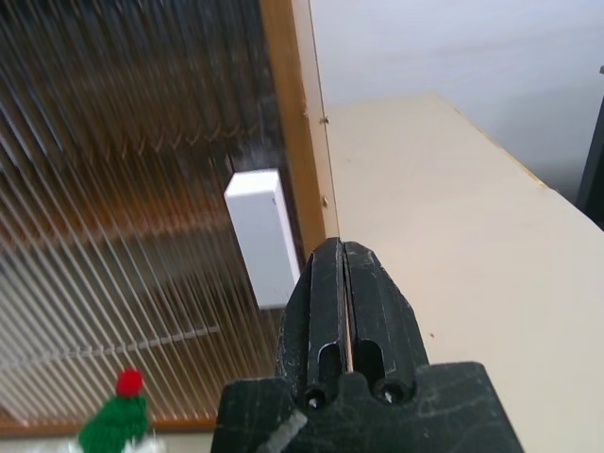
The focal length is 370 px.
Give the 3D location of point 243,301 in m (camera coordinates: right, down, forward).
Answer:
(-0.030, 0.040, 0.196)

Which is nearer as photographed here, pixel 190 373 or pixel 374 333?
pixel 374 333

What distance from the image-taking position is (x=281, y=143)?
0.155 meters

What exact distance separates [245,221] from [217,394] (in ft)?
0.463

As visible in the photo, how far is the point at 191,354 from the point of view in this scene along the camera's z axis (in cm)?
21.6

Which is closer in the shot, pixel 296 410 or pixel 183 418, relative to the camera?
pixel 296 410

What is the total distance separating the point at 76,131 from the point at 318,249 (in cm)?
12.7

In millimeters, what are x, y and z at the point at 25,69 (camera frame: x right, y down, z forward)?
(-111, -64, 146)

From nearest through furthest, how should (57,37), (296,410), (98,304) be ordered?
(296,410)
(57,37)
(98,304)

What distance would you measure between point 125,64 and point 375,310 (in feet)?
0.445

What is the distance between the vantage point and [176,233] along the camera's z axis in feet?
0.585

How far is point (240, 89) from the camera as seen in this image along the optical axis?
5.75 inches

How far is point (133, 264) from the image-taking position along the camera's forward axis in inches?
7.41

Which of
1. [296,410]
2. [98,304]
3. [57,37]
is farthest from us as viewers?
[98,304]

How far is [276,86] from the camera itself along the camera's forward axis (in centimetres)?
14.3

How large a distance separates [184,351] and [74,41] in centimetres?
16.5

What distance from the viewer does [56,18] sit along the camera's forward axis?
13.7cm

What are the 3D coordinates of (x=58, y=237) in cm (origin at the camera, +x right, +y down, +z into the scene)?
(-12.2, 0.6, 18.3)

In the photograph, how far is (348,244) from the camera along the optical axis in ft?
0.331

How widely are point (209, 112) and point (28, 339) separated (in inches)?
7.14

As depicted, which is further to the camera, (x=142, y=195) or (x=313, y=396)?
(x=142, y=195)

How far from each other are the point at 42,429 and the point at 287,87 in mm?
284

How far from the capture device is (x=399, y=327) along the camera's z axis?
71 mm
